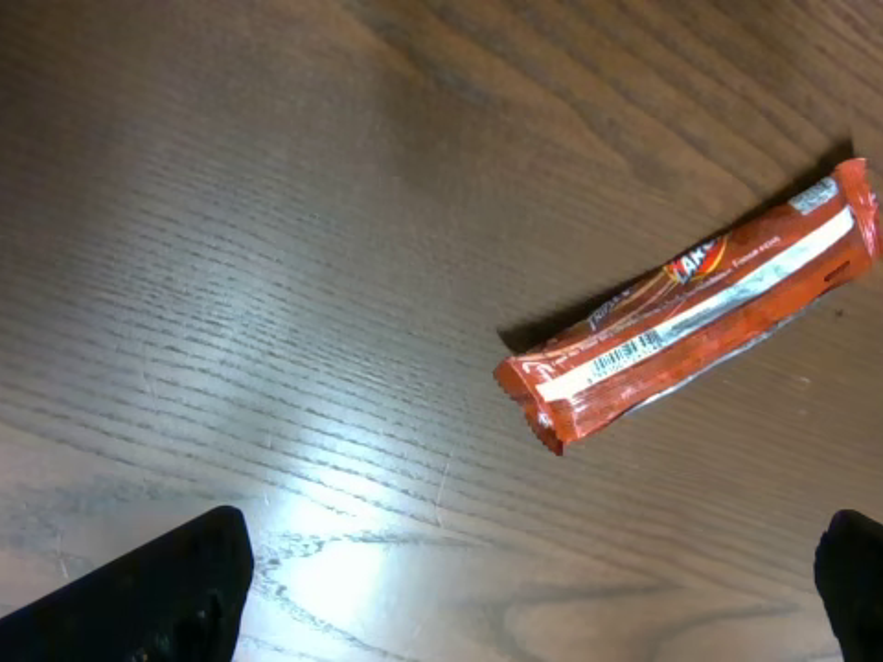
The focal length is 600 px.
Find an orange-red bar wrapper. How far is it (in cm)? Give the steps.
Pixel: (716, 300)
Opposite edges: (524, 409), (876, 209)
Apparent span = √((876 − 524)² + (409 − 209)²) = 405 px
Real span ≈ 17.1 cm
Distance from the camera = focal length × real span / apparent span = 600 × 17.1 / 405 = 25.3 cm
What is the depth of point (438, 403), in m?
0.256
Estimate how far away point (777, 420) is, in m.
0.298
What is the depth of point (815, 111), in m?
0.250
